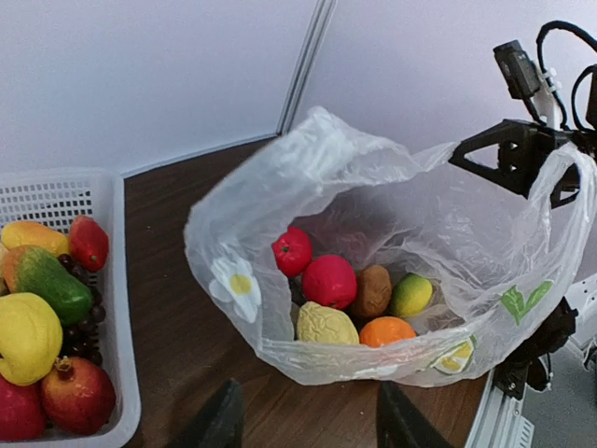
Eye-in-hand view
**Which way would a fan aimed from the mango @ (33, 233) at the brown kiwi @ (373, 289) push the air, right or left as seen by the camera?**
right

**If this shot were displayed mirrored, like a selfie preview, is the pale yellow knobbly fruit @ (326, 325) on the left or right of the avocado @ (47, 280)?**
left

**Pulling a string tight with the yellow-green lime @ (411, 294) as the anchor and the mango @ (33, 233) as the far end, which way does it stretch in the image, right or left?**
left

**Is the yellow-green lime @ (411, 294) closer to the image's right edge than to its left edge?**
yes

